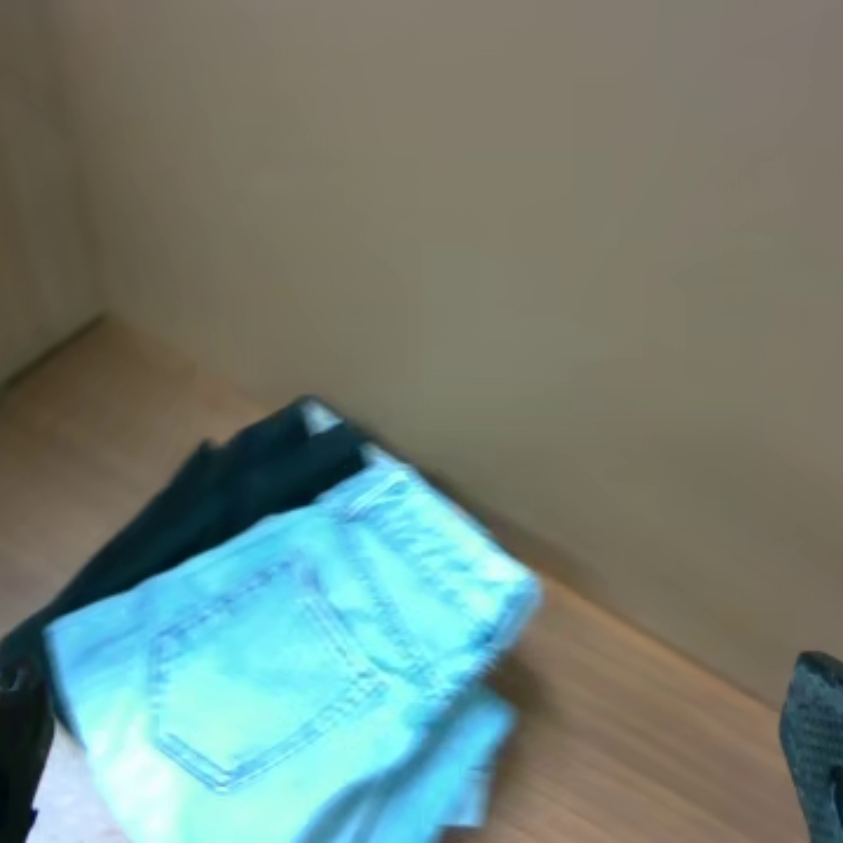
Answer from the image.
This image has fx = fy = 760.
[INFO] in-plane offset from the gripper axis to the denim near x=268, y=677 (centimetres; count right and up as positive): [-9.2, -26.5]
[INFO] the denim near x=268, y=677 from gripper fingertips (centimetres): 39.0
